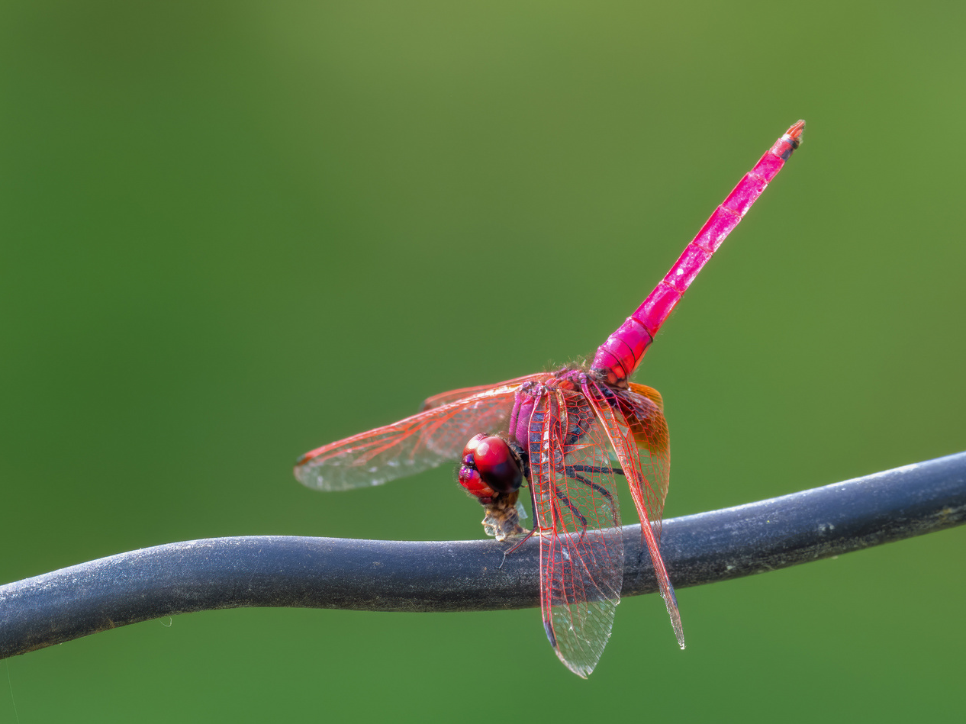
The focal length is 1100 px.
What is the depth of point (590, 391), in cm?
7.2
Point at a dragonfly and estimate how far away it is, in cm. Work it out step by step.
Position in the image: (561, 451)
Edge pixels: (491, 535), (803, 125)
Size in pixels = √((803 - 491)² + (535 - 125)²) = 515 px
Real size ≈ 3.3 cm
Distance = focal length · real size / size in pixels = 1100 · 3.3 / 515 = 7.0 cm
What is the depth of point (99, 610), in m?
0.05
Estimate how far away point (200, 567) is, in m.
0.05
